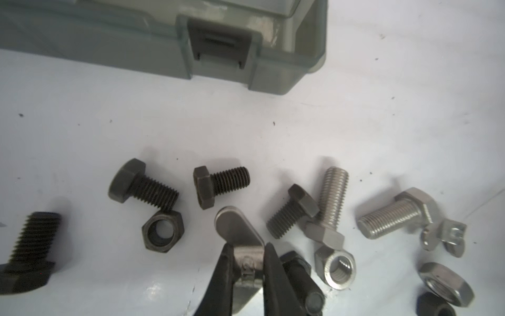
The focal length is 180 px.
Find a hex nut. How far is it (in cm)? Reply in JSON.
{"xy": [158, 244], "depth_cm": 10.3}
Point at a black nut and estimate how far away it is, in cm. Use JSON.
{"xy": [432, 305], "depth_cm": 13.0}
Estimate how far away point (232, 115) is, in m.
0.128
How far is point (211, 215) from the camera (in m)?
0.119
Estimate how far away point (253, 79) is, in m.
0.109
